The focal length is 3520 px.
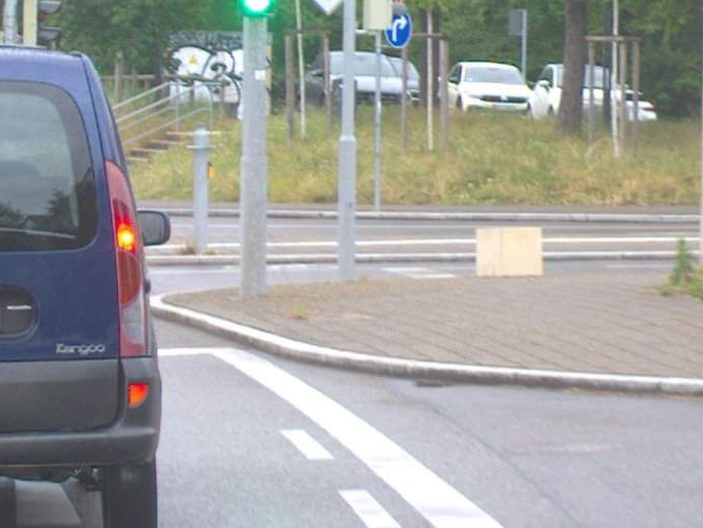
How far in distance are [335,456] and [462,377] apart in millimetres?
4596

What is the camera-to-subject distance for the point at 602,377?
20.3 m

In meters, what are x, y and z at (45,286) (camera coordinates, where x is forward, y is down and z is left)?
(11.53, 0.07, 1.01)

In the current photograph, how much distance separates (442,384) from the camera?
20884 millimetres

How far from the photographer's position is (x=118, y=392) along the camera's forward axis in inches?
454

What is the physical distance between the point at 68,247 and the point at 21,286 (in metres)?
0.20

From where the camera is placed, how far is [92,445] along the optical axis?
11.5 meters

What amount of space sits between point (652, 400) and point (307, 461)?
395 cm

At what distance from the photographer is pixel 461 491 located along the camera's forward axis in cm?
1482

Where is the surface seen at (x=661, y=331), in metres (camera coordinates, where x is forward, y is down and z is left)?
(23.12, 0.44, -2.03)

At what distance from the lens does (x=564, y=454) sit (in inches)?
646

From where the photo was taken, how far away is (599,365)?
20.9 m

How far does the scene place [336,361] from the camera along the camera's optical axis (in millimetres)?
22354

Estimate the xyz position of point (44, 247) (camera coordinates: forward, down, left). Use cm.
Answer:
(1142, -6, 100)

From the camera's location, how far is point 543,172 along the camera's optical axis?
53168 mm
